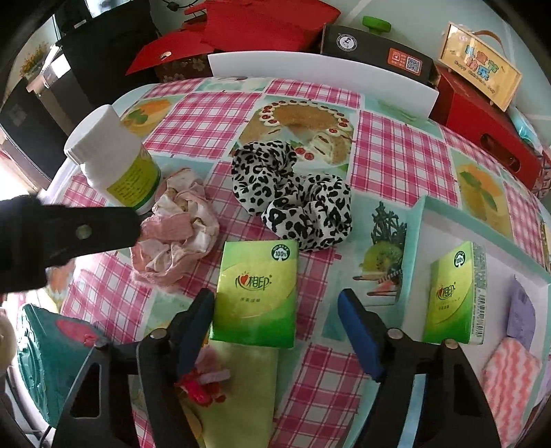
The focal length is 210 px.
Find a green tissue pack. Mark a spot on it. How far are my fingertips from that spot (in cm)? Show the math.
Where the fingertips would meet: pixel (276, 295), depth ≈ 12.9 cm
Green tissue pack: pixel (255, 305), depth ≈ 10.6 cm
Ahead = object depth − fingertip depth = 10.6 − 12.9 = -2.3 cm
Right of the fingertips ≈ -1.1 cm
Down from the fingertips ≈ -0.1 cm
Total distance = √(ahead² + right² + down²) = √((-2.3)² + (-1.1)² + (-0.1)²) = 2.6 cm
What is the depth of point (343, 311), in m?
0.104
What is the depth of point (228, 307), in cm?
10.8
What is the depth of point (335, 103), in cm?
20.7
